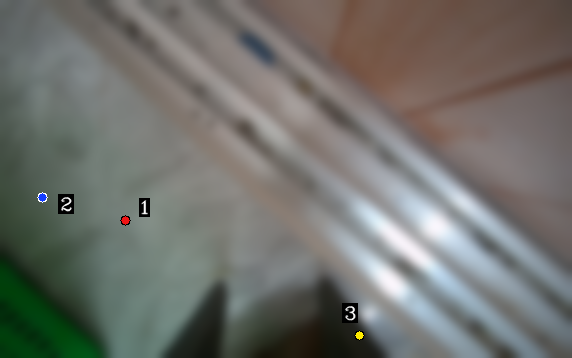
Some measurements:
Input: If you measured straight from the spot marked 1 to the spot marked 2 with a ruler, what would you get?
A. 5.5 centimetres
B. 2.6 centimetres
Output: A
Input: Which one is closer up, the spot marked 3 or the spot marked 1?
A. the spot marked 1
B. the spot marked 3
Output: B
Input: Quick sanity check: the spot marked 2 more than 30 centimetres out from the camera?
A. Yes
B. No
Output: B
